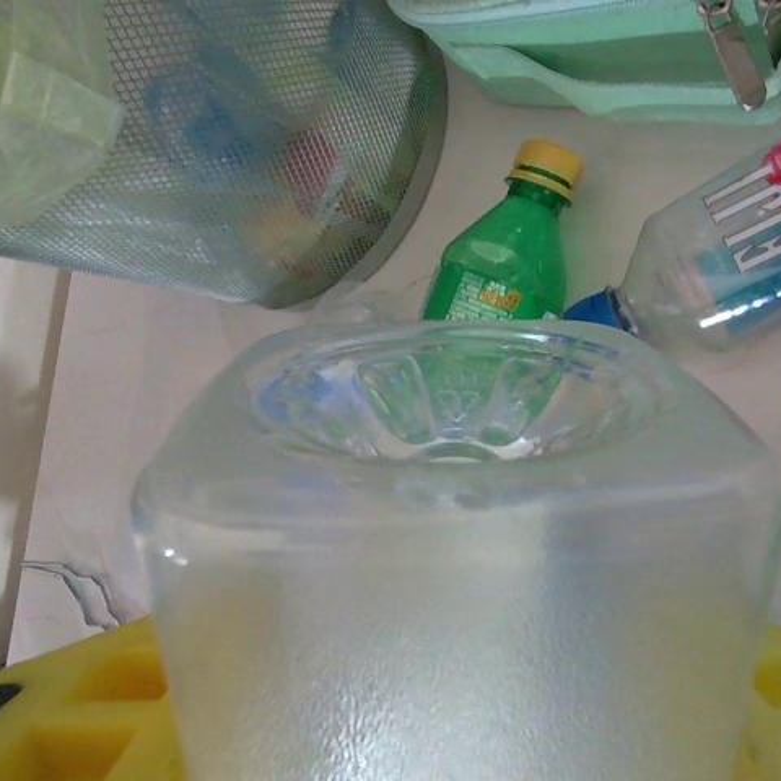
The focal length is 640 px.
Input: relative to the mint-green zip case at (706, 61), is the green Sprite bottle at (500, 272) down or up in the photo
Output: Down.
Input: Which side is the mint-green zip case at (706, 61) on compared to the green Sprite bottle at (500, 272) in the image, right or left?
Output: Right.
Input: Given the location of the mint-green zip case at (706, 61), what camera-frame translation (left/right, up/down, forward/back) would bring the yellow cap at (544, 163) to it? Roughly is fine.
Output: Right: 5 cm, up: 2 cm and back: 5 cm.
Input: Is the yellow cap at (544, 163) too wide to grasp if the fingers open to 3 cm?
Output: No.
